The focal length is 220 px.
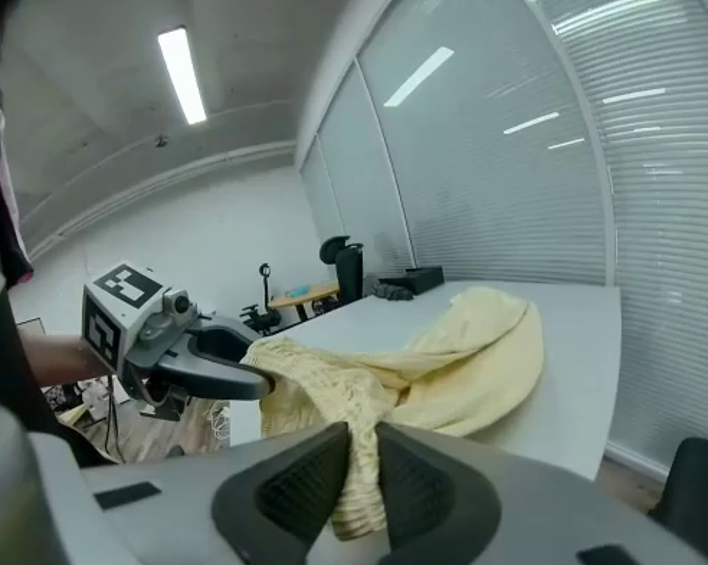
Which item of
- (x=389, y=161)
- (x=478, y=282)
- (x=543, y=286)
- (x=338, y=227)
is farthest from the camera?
(x=338, y=227)

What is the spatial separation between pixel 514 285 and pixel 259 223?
10.734 ft

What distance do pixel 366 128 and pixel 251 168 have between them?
7.836 ft

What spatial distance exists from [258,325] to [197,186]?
2290mm

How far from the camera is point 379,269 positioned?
193.4cm

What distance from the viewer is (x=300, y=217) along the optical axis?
3.299m

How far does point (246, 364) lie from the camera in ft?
0.549

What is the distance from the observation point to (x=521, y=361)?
298 millimetres

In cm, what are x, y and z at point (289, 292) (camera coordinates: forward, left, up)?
(200.6, 60.1, -8.9)

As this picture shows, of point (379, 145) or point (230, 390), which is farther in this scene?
point (379, 145)

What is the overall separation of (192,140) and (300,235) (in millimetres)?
2193

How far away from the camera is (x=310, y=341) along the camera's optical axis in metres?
0.711

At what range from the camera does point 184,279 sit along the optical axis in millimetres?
2791

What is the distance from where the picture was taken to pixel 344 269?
126.1 centimetres

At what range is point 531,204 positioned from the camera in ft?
2.157

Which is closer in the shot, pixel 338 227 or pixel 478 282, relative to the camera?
pixel 478 282

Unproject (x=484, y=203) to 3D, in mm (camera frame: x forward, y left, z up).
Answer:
(850, -563, 361)

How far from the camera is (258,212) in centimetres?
311.2

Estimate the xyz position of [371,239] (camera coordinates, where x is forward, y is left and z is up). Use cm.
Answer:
(188.2, -15.4, 37.6)

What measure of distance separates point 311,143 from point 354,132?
106.4cm

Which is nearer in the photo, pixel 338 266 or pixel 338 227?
pixel 338 266

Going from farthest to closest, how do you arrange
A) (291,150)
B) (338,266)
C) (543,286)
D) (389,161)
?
(291,150) → (389,161) → (338,266) → (543,286)

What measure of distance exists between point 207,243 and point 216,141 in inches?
59.30
